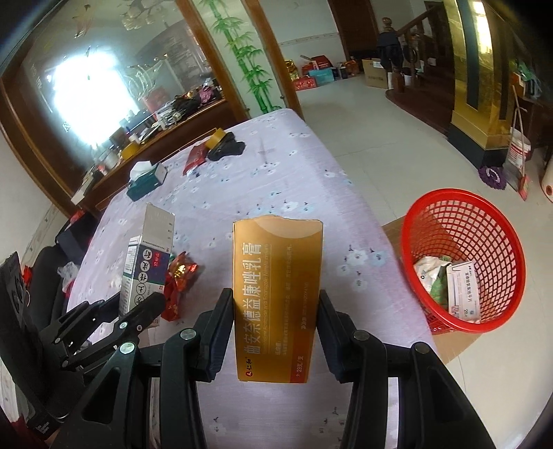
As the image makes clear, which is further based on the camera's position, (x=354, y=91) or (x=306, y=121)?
(x=354, y=91)

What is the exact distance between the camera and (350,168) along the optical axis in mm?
1498

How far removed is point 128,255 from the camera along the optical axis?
0.152 m

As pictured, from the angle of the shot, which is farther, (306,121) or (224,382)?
(306,121)

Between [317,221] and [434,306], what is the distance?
0.574 ft

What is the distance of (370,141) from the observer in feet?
5.339

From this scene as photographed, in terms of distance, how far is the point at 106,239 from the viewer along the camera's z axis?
0.570m

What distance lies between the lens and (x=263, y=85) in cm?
86.6

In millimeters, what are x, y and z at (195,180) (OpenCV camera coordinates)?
(-212, -161, 542)

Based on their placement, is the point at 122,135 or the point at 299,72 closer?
the point at 122,135

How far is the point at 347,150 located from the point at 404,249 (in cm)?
170.0

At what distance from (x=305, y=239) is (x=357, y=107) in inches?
109.77

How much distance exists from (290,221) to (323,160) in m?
0.348

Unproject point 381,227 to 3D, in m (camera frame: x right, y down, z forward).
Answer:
(0.153, -0.016, 0.272)

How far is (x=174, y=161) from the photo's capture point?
685 millimetres

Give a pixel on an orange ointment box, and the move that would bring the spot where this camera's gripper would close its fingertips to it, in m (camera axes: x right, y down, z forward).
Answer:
(278, 297), offset (0.002, -0.007, -0.027)

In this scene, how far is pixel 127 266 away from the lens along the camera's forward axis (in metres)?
0.150

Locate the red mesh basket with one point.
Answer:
[465,259]

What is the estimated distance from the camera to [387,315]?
19.7 centimetres
